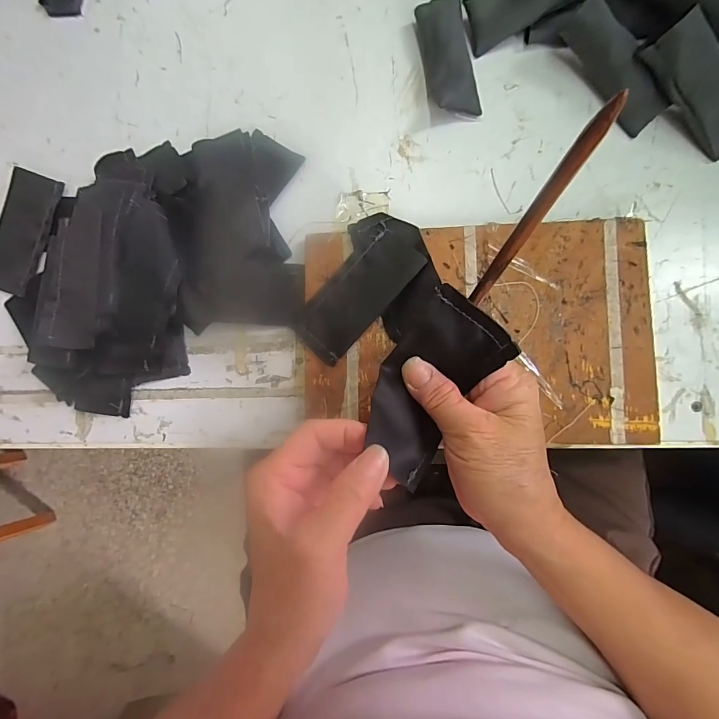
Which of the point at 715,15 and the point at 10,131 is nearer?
the point at 715,15

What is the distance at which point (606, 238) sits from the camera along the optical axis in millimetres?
310

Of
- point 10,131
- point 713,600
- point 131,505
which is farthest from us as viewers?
point 131,505

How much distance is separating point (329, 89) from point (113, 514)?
1224 millimetres

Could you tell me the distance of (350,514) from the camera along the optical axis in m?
0.165

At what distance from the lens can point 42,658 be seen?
107.8 cm

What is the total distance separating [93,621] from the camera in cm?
105.7

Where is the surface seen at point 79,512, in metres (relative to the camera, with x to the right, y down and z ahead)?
(-0.840, 0.460, 1.099)

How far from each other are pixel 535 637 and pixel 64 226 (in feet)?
1.566

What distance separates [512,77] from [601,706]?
0.458m

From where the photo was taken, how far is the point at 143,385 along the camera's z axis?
0.328 meters

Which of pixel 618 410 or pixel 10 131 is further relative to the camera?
pixel 10 131

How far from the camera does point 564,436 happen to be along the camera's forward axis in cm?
29.8

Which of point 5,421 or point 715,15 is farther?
point 5,421

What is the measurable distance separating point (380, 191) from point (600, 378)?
0.237 meters

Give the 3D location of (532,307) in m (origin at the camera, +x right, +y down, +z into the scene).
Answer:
(0.137, -0.041, 0.308)

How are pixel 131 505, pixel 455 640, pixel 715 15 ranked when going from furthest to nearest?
1. pixel 131 505
2. pixel 715 15
3. pixel 455 640

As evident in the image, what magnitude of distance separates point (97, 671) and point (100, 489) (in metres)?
0.505

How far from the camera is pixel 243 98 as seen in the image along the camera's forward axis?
0.355 meters

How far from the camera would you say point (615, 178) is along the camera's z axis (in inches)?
12.79

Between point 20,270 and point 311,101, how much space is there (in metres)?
0.316

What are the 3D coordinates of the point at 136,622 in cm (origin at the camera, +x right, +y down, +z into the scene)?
(-63.5, 74.8, 104.6)

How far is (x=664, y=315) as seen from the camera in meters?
0.312
